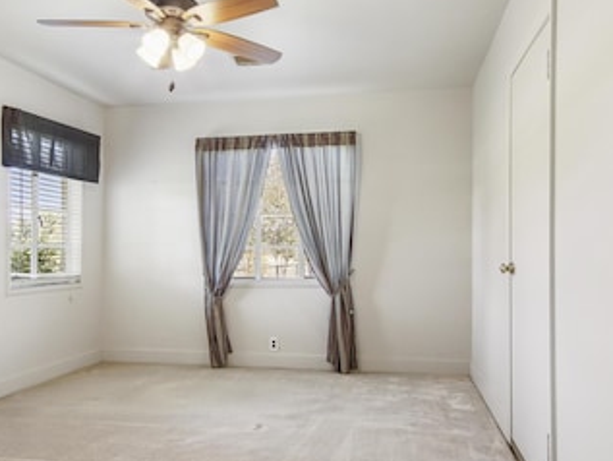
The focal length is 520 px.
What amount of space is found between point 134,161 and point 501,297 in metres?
3.62

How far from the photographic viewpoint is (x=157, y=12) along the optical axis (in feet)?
8.23

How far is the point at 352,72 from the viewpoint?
4152 mm

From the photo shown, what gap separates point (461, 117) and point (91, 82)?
321cm

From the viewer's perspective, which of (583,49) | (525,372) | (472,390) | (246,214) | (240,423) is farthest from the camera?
(246,214)

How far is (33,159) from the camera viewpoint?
4.05 meters

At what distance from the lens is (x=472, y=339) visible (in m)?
4.41

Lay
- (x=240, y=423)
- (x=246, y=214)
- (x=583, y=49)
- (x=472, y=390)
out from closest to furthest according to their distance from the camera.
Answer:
(x=583, y=49)
(x=240, y=423)
(x=472, y=390)
(x=246, y=214)

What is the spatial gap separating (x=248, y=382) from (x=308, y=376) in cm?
53

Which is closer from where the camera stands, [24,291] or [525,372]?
[525,372]

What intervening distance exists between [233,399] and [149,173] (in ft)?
7.95

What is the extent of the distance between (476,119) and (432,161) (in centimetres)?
53

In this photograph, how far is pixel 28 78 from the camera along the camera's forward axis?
409 centimetres

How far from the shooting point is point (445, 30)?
11.1ft

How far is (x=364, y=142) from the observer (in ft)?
15.5

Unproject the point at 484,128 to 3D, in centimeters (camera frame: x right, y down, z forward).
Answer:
(133, -76, 390)

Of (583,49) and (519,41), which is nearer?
(583,49)

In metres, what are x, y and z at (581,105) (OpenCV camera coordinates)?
(0.95, -0.43, 1.80)

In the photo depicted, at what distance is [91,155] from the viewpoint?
4.81 metres

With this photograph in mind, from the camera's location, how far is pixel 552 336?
212 centimetres

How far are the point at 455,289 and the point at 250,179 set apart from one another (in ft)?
6.87

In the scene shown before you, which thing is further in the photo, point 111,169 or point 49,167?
point 111,169

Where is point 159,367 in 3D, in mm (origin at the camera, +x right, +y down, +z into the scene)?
(-1375, 1278, 4808)
